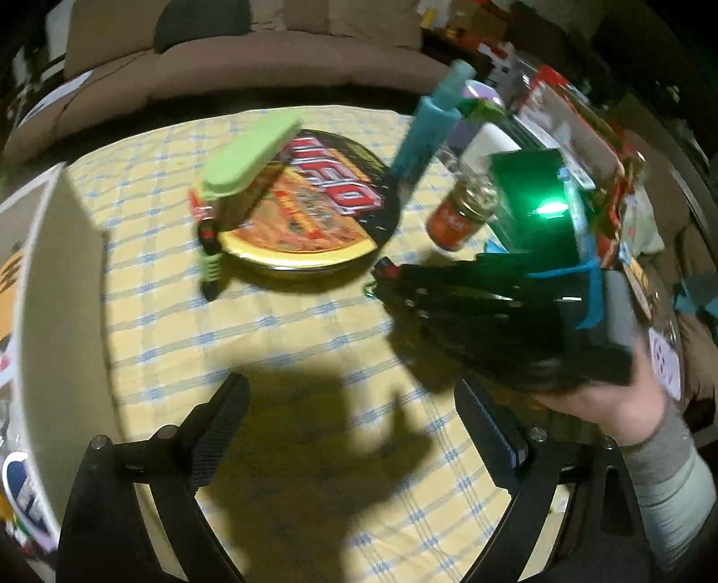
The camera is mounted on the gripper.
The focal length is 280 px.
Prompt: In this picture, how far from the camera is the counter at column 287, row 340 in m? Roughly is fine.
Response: 0.19 m.

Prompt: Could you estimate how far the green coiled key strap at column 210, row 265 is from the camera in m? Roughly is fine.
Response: 0.15 m.

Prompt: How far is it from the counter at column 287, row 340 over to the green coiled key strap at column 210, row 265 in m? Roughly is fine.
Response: 0.07 m.

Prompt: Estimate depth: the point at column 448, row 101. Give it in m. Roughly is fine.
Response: 0.16 m.

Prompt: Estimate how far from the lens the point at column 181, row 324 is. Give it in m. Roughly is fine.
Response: 0.17 m.

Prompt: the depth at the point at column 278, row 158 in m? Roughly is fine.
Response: 0.19 m.

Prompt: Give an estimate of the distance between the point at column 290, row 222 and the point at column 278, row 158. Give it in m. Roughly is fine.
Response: 0.06 m.

